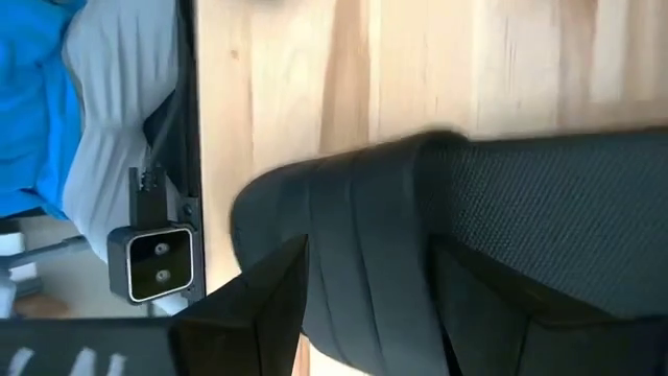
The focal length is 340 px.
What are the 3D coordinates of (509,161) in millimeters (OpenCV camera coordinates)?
(53, -8, 105)

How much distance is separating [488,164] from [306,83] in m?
0.11

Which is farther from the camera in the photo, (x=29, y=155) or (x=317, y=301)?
(x=29, y=155)

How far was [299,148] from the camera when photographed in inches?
7.30

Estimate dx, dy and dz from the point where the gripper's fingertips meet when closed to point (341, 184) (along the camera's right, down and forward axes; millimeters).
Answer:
(-10, -20, 15)

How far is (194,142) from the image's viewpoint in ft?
0.77

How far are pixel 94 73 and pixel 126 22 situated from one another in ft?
0.30

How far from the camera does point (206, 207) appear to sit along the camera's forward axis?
23.2 centimetres

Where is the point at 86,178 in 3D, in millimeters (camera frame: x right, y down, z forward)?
(-386, -15, 508)

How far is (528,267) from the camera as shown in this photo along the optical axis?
0.11 meters

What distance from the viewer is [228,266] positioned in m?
0.23

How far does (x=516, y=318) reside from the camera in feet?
0.20

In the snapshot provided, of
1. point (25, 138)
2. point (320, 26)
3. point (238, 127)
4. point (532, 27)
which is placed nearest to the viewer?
point (532, 27)

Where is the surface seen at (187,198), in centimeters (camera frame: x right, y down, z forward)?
(-10.9, 0.8, 24.0)

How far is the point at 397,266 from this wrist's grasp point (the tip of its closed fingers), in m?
0.01

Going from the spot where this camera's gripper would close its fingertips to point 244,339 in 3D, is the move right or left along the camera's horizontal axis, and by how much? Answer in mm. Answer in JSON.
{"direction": "left", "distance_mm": 26}

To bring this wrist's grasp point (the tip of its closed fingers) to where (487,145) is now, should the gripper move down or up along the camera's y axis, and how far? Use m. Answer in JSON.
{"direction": "up", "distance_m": 0.032}

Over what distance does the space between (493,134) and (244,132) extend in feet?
0.45

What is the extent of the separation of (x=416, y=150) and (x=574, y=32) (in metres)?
0.08

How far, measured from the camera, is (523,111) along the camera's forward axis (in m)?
0.13

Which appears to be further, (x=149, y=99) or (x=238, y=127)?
(x=149, y=99)

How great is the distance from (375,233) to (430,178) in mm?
27

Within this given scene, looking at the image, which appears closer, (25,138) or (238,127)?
(238,127)

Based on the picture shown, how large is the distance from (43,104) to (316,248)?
561mm

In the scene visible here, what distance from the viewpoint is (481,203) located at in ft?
0.35

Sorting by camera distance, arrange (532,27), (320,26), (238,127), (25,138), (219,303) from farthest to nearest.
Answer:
1. (25,138)
2. (238,127)
3. (320,26)
4. (532,27)
5. (219,303)

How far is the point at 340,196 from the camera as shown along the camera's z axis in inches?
4.94
